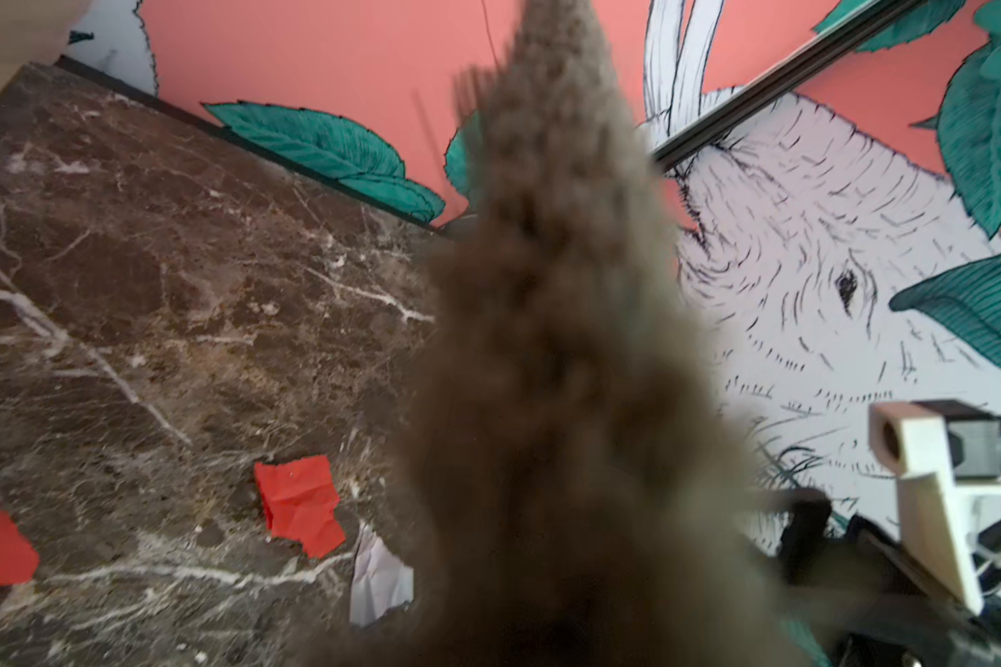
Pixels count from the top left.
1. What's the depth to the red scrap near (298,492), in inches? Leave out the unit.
14.0
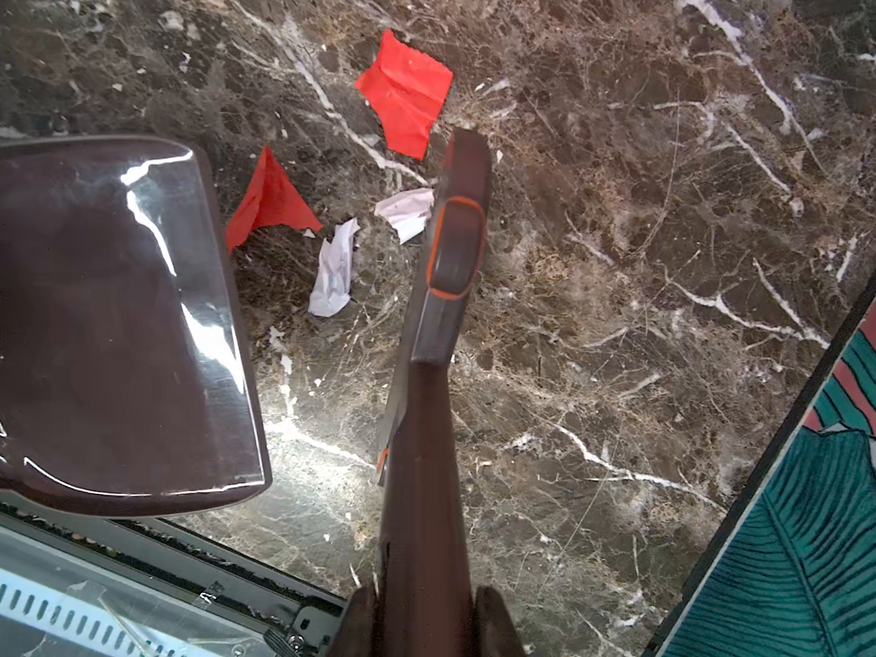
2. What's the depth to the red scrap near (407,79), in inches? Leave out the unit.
12.4
